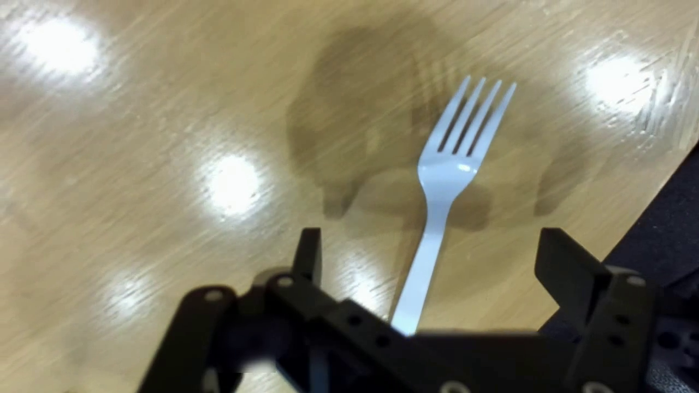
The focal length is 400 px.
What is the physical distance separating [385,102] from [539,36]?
60 millimetres

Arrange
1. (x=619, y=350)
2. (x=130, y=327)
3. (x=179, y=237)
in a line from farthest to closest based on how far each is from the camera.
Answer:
(x=130, y=327), (x=179, y=237), (x=619, y=350)

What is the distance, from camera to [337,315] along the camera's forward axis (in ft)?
0.305

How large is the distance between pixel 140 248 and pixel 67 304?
5.1 centimetres

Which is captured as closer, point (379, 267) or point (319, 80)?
point (319, 80)

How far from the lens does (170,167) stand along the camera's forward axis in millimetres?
164

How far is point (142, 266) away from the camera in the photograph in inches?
7.25

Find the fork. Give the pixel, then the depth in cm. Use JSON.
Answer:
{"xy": [434, 218], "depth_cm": 17.7}

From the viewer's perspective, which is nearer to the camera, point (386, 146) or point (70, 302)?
point (386, 146)

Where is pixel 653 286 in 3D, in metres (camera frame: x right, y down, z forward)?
(0.086, 0.025, 0.114)

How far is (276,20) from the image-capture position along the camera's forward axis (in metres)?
0.142

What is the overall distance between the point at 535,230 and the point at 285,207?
0.114 m

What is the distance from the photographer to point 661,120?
0.163m

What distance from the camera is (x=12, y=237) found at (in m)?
0.175

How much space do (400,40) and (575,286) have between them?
0.343 feet

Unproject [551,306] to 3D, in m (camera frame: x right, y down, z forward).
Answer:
(0.101, 0.055, 0.203)

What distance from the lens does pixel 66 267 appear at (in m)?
0.182

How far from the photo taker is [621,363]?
76 millimetres
